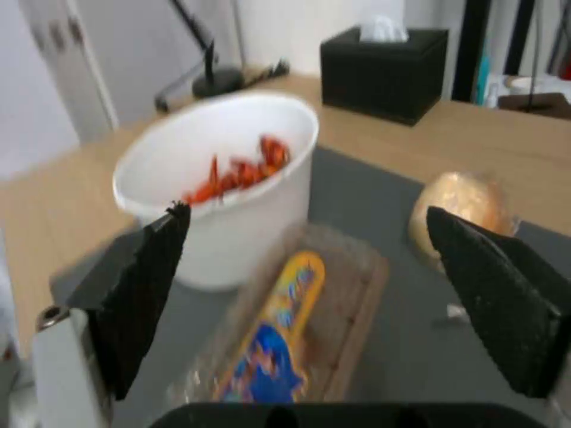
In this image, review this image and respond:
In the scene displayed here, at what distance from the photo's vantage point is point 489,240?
0.091 meters

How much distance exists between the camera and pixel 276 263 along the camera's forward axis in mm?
294

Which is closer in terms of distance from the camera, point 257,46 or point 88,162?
point 88,162

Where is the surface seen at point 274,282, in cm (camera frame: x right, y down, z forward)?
(-1.3, 5.0, 28.0)

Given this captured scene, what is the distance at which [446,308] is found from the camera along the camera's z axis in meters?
0.243

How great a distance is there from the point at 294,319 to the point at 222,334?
0.215ft

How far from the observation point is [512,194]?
337 mm

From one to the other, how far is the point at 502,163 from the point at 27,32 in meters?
1.054

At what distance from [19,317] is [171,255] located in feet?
1.049

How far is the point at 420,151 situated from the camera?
0.427m

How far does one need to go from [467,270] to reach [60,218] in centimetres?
50.8

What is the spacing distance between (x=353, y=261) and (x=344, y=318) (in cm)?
5.2

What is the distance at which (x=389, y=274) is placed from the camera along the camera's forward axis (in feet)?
0.893

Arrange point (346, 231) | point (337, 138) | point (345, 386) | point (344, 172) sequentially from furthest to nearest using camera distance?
point (337, 138)
point (344, 172)
point (346, 231)
point (345, 386)

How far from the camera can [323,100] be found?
0.616 m

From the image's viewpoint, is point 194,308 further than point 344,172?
No

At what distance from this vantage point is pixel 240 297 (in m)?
0.276

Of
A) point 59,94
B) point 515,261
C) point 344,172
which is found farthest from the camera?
point 59,94

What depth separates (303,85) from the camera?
719mm

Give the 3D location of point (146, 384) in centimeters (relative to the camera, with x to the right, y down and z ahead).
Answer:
(-11.7, 10.6, 23.6)

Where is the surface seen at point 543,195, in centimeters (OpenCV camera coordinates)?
(29.2, -1.6, 32.7)

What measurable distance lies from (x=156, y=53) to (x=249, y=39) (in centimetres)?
40.8

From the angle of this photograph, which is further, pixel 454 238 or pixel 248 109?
pixel 248 109
